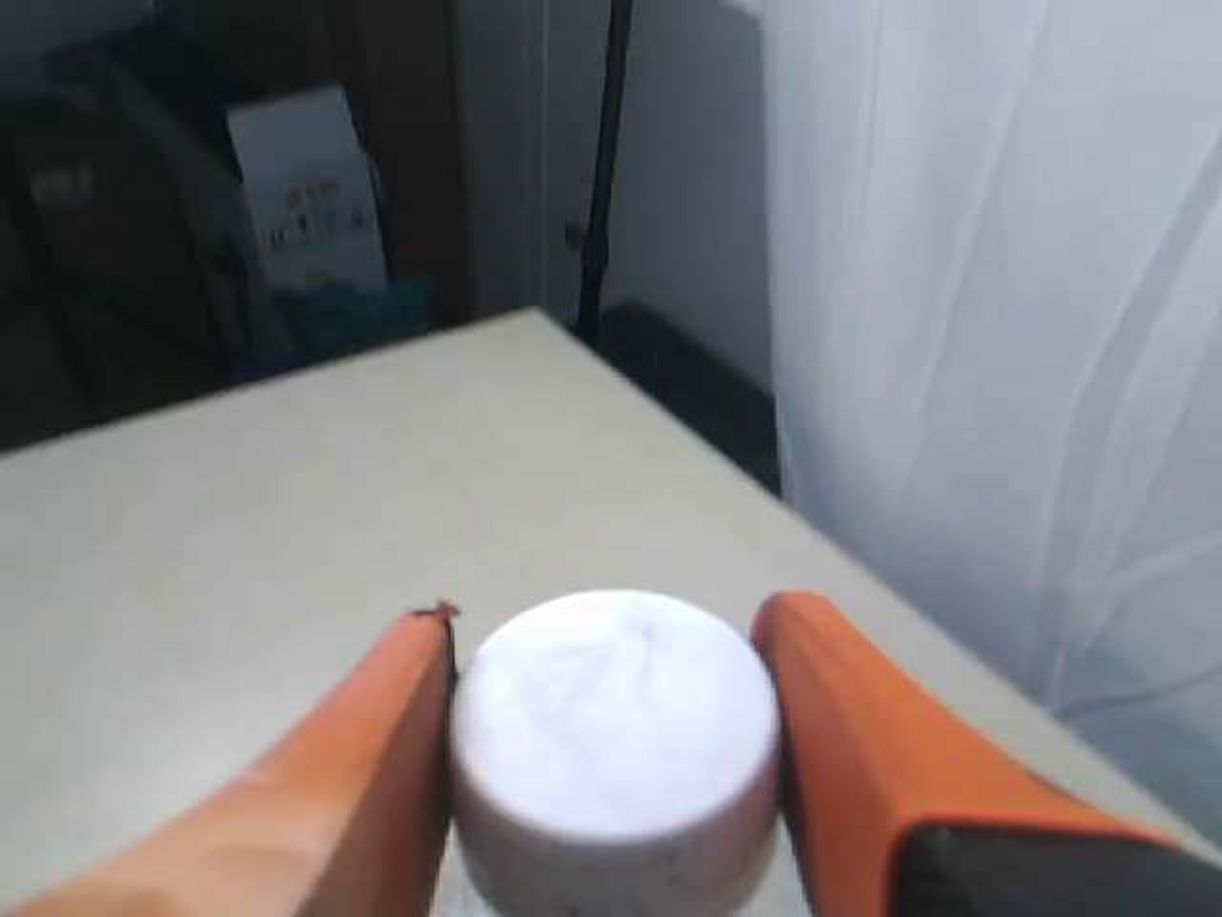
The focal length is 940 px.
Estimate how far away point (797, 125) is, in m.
0.713
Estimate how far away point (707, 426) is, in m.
1.148
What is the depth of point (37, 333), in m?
1.551
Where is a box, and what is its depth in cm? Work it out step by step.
Location: (306, 191)
Edges: (249, 211), (377, 181)
Size in the image = sqrt((377 - 249)^2 + (211 - 181)^2) = 131 px
True size: about 21.4 cm
Distance from the camera = focal length * true size / size in the image = 940 * 21.4 / 131 = 153.6 cm
